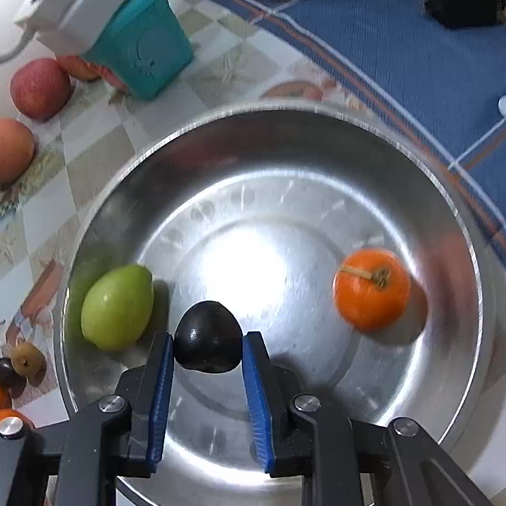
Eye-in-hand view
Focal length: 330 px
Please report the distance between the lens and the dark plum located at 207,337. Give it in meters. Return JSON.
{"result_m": 0.121}

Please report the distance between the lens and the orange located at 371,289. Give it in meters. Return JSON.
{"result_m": 0.127}

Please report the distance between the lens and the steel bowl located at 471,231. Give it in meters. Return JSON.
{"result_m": 0.111}

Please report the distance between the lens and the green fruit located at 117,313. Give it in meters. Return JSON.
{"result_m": 0.176}

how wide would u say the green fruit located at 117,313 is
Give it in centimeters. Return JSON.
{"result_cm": 4.1}

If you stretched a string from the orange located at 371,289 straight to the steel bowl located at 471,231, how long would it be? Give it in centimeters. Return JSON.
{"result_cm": 5.6}

